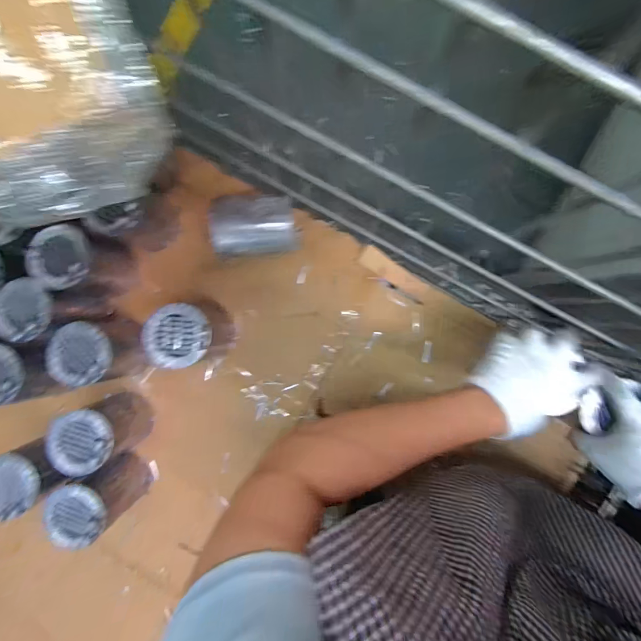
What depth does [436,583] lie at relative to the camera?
25.6 cm

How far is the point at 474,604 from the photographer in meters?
0.256

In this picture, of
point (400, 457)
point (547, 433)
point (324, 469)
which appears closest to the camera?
point (324, 469)

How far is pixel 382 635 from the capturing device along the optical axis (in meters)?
0.207

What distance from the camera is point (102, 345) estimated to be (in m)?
0.465

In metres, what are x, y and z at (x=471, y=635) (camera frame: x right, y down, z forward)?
(0.106, 0.221, 0.237)

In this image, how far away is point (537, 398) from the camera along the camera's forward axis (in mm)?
360

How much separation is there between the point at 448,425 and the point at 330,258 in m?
0.311

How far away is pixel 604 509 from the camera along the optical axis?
464mm

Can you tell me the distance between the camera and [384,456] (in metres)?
0.320

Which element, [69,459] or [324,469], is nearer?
[324,469]

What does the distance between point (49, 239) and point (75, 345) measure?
147 millimetres

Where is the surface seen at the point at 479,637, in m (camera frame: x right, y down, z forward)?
(0.113, 0.225, 0.240)

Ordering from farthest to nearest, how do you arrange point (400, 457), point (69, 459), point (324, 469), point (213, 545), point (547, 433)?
point (547, 433) → point (69, 459) → point (400, 457) → point (324, 469) → point (213, 545)

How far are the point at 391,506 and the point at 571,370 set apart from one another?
0.239 meters

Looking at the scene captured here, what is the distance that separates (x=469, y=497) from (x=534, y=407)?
122 mm

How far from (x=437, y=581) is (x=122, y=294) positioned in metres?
0.559

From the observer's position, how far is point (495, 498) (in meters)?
0.374

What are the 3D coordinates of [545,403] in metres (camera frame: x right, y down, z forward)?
(0.242, 0.089, 0.363)

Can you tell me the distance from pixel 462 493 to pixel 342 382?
23.4 cm

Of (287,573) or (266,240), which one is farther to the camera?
(266,240)

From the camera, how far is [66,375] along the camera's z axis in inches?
18.17

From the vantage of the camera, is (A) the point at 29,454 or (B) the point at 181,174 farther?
(B) the point at 181,174
